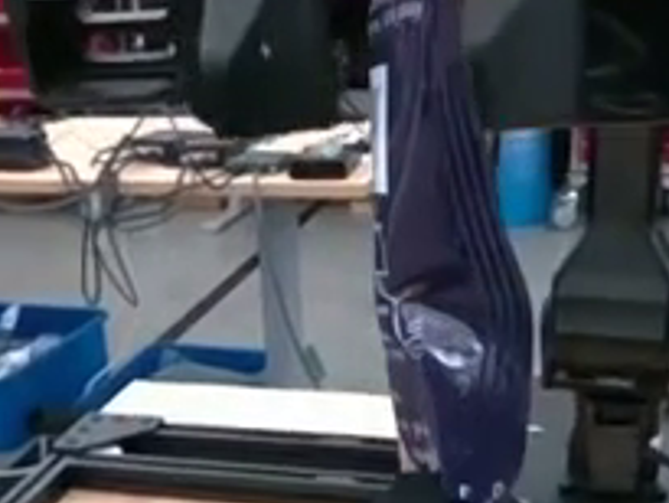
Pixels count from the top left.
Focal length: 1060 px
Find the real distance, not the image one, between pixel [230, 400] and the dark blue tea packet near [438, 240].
73.9 centimeters

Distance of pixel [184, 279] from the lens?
372.9 centimeters

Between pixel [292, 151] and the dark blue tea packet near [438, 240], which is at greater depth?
pixel [292, 151]

